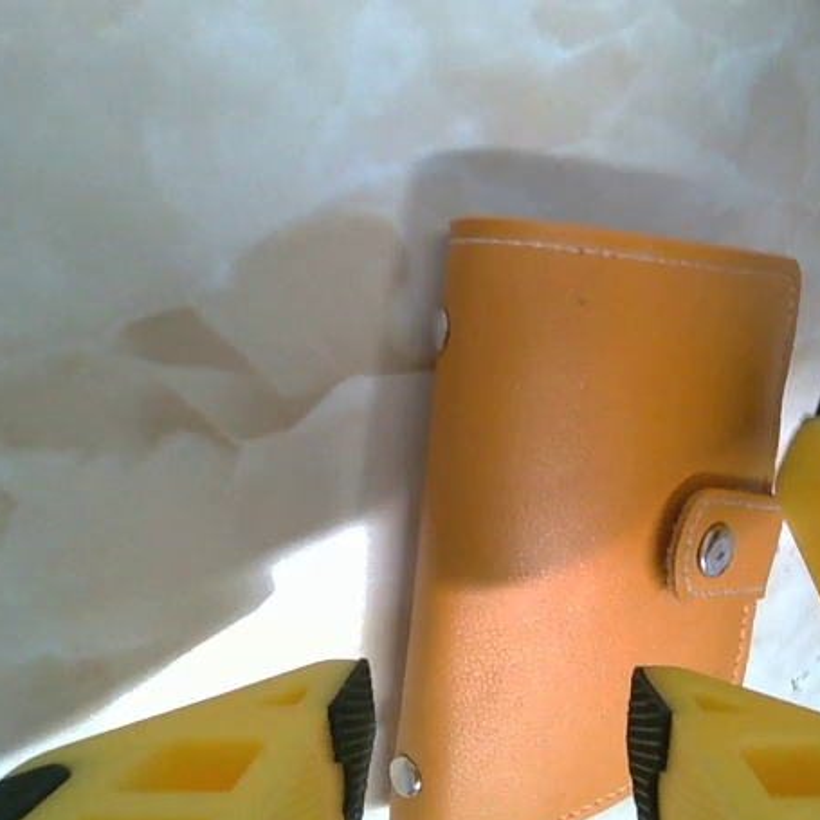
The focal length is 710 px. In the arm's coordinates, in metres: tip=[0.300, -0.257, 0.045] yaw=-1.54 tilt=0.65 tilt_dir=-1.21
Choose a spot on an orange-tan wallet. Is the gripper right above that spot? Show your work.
Orange-tan wallet: at (602, 518)
Where the gripper would land: (434, 639)
Offset right in the picture: about 0.028 m
Offset up in the picture: about 0.016 m
Picture right, in the arm's axes = (cos(yaw), sin(yaw)) = (cos(-1.54), sin(-1.54)) = (0.031, -1.000)
Picture up, in the arm's axes = (-sin(yaw), cos(yaw)) = (1.000, 0.031)
Move = offset right * picture right + offset up * picture up = 0.028 * (0.031, -1.000) + 0.016 * (1.000, 0.031) = (0.017, -0.028) m
Goal = tip + move = (0.300, -0.257) + (0.017, -0.028) = (0.317, -0.285) m
Distance to move = sqrt(0.017^2 + (-0.028)^2) = 0.033 m
Lined up (within 0.02 m)? 0.033 >= 0.02, so no
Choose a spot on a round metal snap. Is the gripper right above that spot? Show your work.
Round metal snap: at (718, 545)
Where the gripper would land: (434, 639)
Offset right in the picture: about 0.052 m
Offset up in the picture: about 0.006 m
Picture right, in the arm's axes = (cos(yaw), sin(yaw)) = (cos(-1.54), sin(-1.54)) = (0.031, -1.000)
Picture up, in the arm's axes = (-sin(yaw), cos(yaw)) = (1.000, 0.031)
Move = offset right * picture right + offset up * picture up = 0.052 * (0.031, -1.000) + 0.006 * (1.000, 0.031) = (0.008, -0.052) m
Goal = tip + move = (0.300, -0.257) + (0.008, -0.052) = (0.308, -0.309) m
Distance to move = sqrt(0.008^2 + (-0.052)^2) = 0.053 m
Lined up (within 0.02 m)? 0.053 >= 0.02, so no
